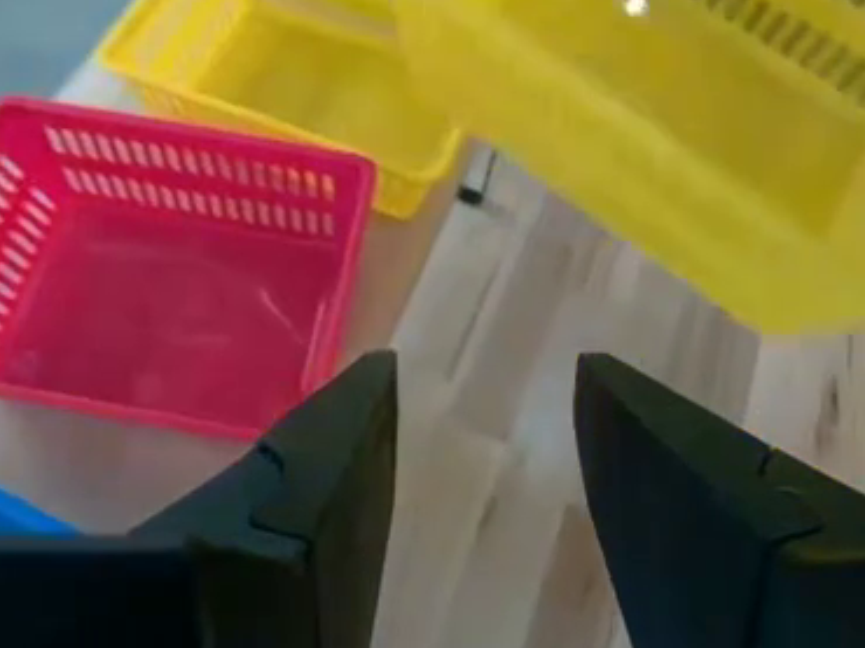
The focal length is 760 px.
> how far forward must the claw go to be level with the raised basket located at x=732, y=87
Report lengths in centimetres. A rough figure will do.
That'd be 18 centimetres.
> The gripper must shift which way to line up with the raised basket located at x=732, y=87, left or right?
Right!
